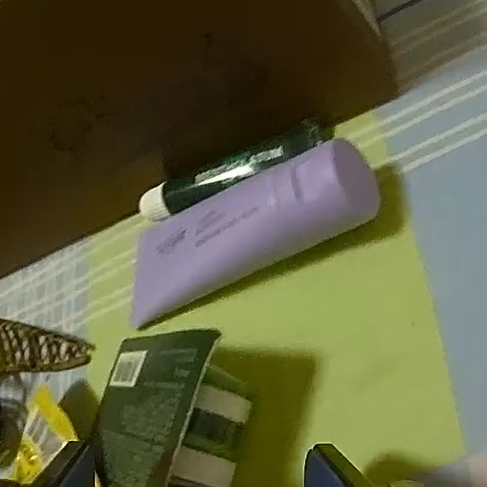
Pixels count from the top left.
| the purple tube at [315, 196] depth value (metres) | 0.19 |
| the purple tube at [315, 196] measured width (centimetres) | 3 |
